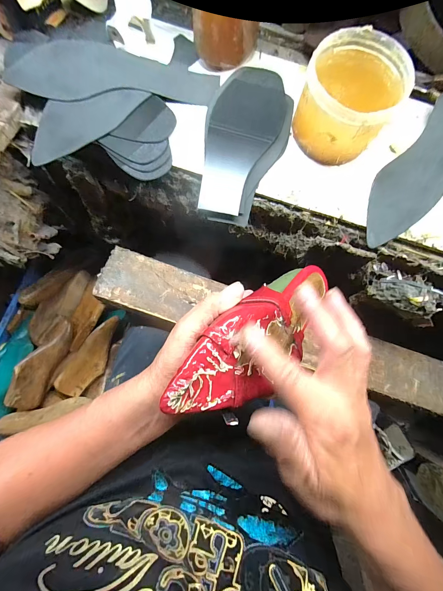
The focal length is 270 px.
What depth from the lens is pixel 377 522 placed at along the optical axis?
0.185 meters

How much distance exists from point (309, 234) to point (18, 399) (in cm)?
71.9

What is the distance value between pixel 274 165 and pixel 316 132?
56mm

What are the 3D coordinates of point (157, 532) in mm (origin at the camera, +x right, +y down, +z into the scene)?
(-50, 185, 209)

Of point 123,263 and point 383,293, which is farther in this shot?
point 123,263

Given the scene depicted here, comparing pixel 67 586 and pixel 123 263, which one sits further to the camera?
pixel 123 263

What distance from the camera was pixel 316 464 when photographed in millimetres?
178

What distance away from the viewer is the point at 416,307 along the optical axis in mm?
345

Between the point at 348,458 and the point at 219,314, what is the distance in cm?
14.4

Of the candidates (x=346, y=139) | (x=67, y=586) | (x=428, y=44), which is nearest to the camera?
(x=67, y=586)

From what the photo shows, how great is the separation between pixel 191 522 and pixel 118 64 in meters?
0.495

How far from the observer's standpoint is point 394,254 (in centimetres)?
33.6

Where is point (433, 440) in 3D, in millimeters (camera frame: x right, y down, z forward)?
(657, 448, 832)

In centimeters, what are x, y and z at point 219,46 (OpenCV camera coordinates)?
(-0.3, -30.1, 32.5)

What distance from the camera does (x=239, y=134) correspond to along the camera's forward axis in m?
0.326

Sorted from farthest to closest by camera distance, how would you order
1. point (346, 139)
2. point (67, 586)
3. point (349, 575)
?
point (346, 139)
point (349, 575)
point (67, 586)

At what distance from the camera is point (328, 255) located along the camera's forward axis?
1.816ft

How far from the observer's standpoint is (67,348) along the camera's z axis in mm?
666

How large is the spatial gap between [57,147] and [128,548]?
40.5 cm

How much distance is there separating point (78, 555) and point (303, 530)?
0.193 m

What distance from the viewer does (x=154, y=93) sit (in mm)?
334

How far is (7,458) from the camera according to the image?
0.249m

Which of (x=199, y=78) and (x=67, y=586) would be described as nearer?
(x=67, y=586)
